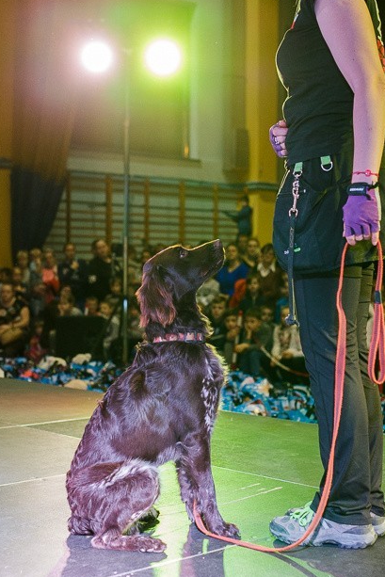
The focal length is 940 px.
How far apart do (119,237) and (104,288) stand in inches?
111

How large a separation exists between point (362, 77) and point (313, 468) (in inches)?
67.0

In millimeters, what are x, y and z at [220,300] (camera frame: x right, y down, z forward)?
(279, 120, 9245)

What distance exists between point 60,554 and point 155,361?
58 cm

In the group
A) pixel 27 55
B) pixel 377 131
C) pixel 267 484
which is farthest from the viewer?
pixel 27 55

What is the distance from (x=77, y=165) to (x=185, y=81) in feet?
7.96

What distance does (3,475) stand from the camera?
3.59m

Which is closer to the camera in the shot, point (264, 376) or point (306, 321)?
point (306, 321)

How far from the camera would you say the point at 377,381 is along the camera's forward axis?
2913mm

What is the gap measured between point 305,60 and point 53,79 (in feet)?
33.2

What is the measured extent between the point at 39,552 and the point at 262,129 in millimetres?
12343

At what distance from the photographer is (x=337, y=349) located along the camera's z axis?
8.42 feet

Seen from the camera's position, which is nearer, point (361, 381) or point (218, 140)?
point (361, 381)

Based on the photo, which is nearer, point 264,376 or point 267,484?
point 267,484

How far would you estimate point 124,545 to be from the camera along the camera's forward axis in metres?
2.61

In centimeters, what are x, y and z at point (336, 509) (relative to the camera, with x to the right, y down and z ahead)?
(40, 61, 261)

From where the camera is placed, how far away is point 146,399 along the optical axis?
2.68 m

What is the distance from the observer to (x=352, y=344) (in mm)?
2620

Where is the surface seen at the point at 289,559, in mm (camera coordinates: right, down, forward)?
(258, 719, 2499)

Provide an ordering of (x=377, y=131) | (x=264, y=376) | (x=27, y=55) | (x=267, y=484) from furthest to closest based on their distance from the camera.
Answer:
(x=27, y=55), (x=264, y=376), (x=267, y=484), (x=377, y=131)

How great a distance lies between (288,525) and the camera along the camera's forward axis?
2664 millimetres

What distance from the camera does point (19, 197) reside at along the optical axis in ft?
40.6

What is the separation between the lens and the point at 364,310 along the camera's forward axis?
2.74 m
